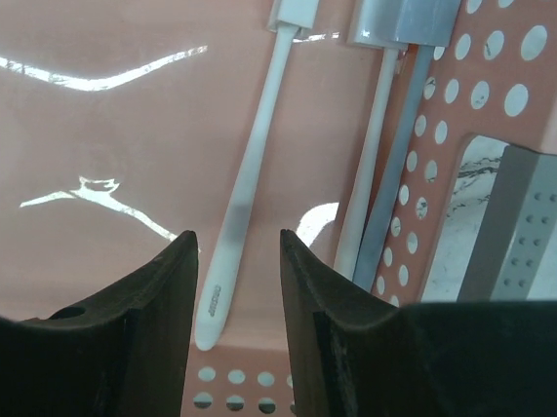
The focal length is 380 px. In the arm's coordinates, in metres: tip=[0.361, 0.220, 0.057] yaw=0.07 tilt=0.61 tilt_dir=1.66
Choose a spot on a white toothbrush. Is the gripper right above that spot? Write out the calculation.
White toothbrush: at (293, 16)
Where the gripper would land: (242, 211)
Offset right in the picture ≈ 0.022 m
Offset up in the picture ≈ 0.082 m
Picture right, in the arm's axes = (cos(yaw), sin(yaw)) = (cos(0.07), sin(0.07)) = (0.998, 0.070)
Picture up, in the arm's axes = (-sin(yaw), cos(yaw)) = (-0.070, 0.998)
Move = offset right * picture right + offset up * picture up = 0.022 * (0.998, 0.070) + 0.082 * (-0.070, 0.998) = (0.016, 0.083) m
Target = tip + move = (0.361, 0.220) + (0.016, 0.083) = (0.377, 0.303) m
Length of the move = sqrt(0.016^2 + 0.083^2) = 0.085 m
Lined up (within 0.02 m)? 0.085 >= 0.02, so no
